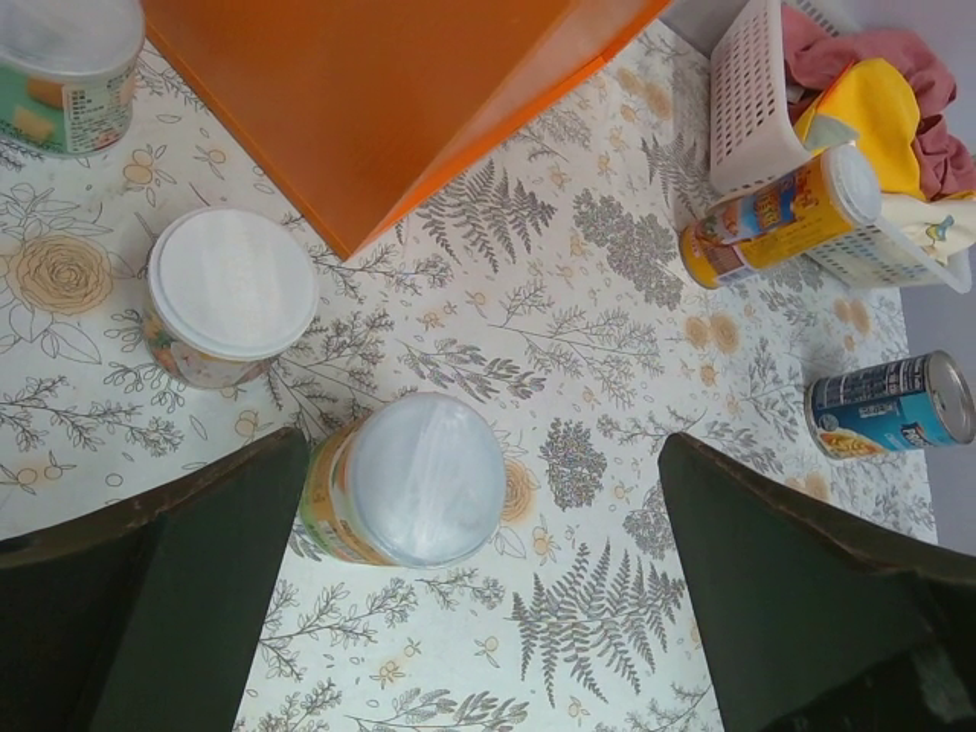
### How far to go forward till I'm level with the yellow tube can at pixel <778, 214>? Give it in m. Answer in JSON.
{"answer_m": 0.308}

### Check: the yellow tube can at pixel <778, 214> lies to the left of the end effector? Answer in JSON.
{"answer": false}

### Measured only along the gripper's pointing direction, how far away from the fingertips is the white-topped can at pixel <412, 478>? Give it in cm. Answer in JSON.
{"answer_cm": 4.4}

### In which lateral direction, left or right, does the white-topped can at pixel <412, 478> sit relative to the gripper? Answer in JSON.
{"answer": "left"}

